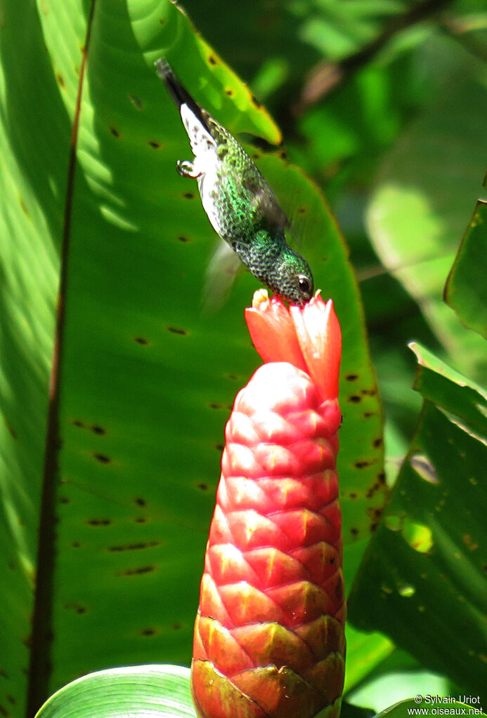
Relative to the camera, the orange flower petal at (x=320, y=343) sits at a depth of twelve inches.
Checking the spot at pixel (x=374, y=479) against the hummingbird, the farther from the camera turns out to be the spot at pixel (x=374, y=479).
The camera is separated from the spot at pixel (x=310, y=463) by eleven inches.
